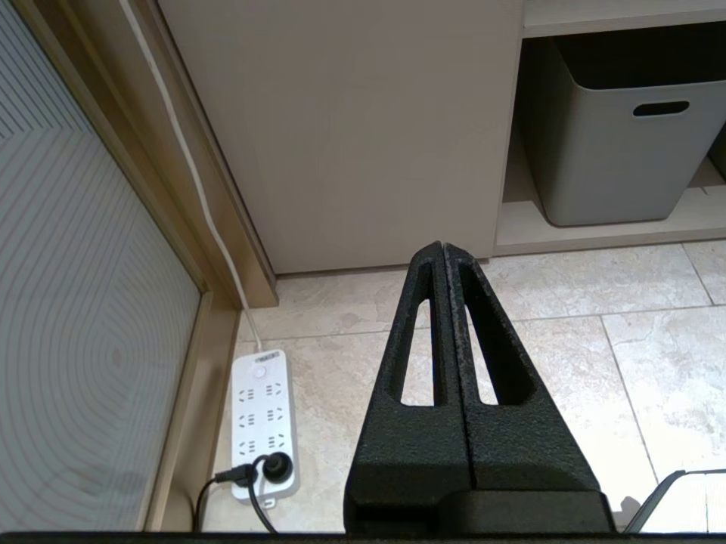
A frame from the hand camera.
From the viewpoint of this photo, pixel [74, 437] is 50.3 centimetres away.
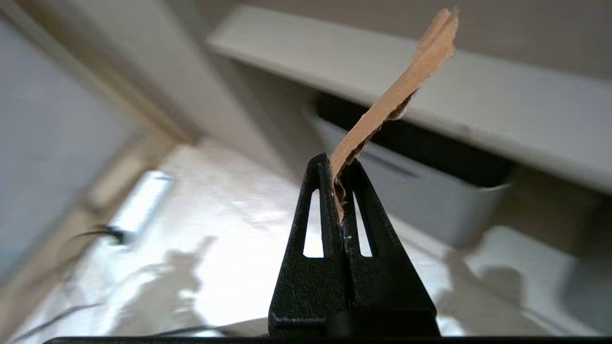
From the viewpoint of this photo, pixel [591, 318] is 41.7 centimetres away.
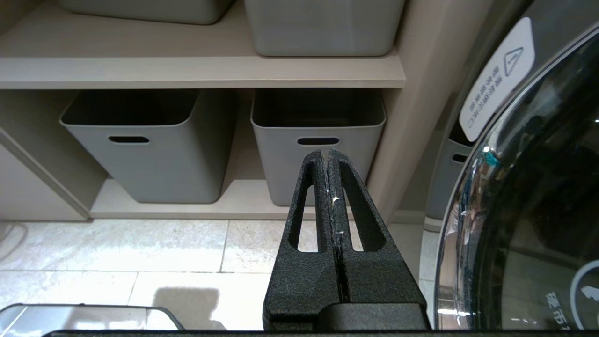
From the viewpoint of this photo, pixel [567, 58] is 17.1 centimetres away.
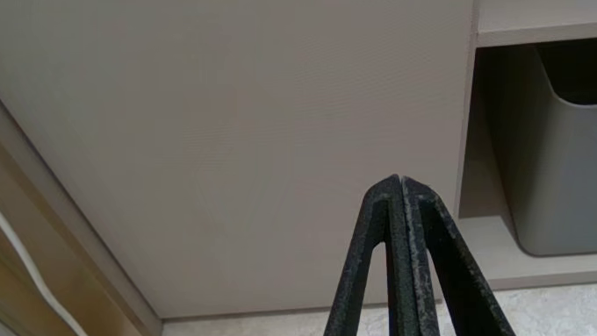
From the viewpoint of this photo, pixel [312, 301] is 79.6 centimetres away.
